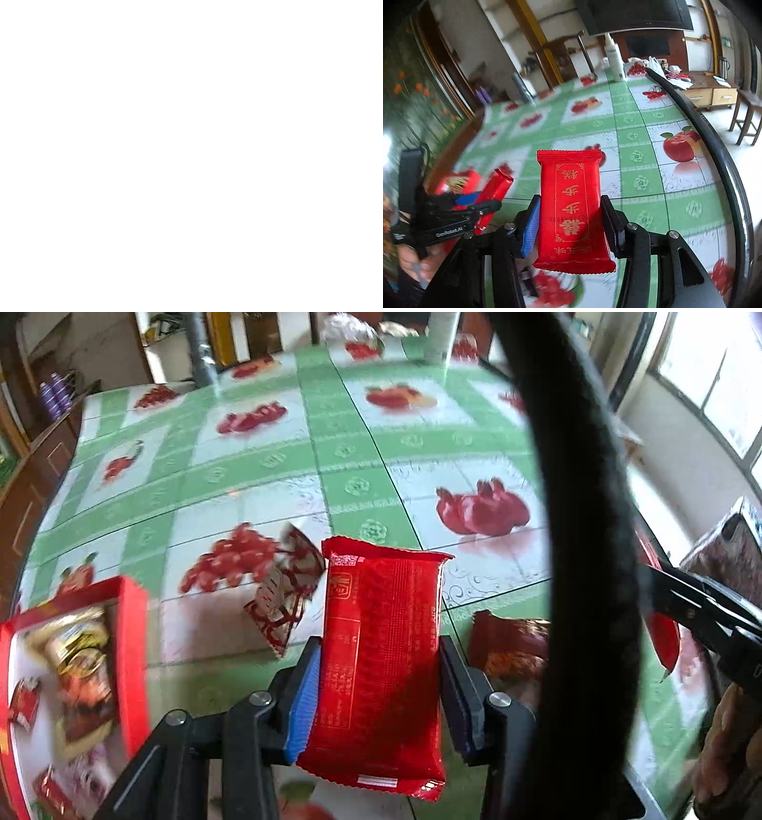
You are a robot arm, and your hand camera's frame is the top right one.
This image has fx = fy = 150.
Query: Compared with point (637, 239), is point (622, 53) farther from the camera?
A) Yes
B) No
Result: A)
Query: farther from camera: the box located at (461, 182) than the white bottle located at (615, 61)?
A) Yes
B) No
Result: B)
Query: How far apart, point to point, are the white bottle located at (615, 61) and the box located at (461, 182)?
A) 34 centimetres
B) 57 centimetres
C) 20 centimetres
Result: B)
